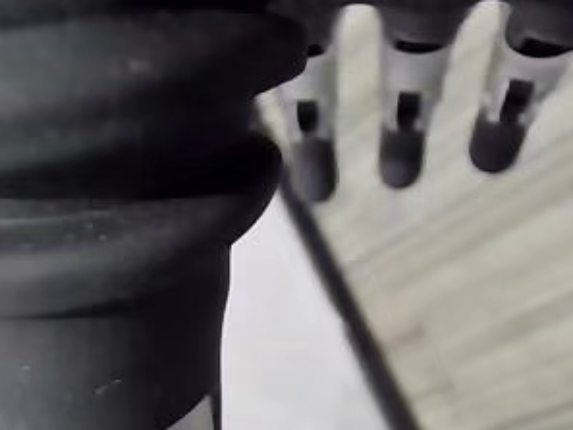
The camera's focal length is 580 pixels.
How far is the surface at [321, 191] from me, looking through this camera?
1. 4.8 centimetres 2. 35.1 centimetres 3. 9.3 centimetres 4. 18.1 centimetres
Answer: 4.
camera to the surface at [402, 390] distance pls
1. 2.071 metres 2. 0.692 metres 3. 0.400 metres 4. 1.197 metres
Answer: 2.
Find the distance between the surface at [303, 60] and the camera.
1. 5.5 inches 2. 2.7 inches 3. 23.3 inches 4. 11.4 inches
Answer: 2.
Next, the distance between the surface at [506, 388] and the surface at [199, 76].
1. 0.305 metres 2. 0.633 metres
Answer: 2.
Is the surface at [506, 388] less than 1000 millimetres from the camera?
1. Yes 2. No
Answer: 1.
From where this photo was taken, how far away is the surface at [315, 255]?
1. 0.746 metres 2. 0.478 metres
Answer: 1.
